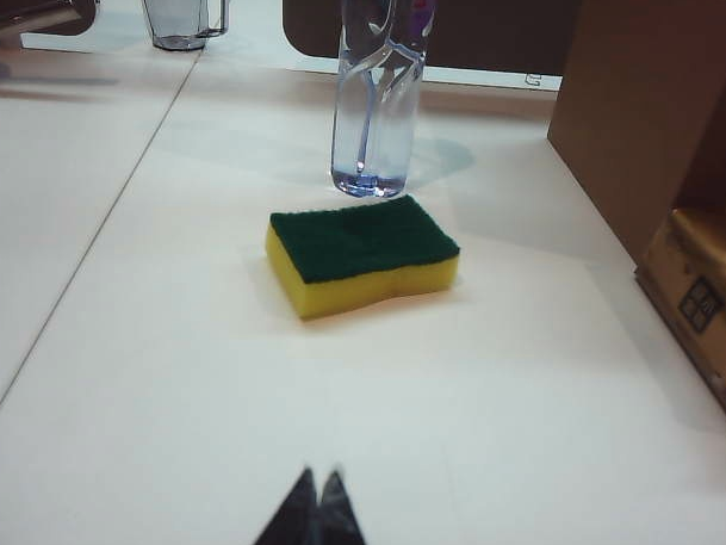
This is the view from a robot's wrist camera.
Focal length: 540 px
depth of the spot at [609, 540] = 8.7 in.
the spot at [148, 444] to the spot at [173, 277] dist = 4.7 in.
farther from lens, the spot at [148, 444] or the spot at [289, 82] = The spot at [289, 82].
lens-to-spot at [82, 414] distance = 9.8 in.
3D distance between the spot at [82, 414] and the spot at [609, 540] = 9.2 in.
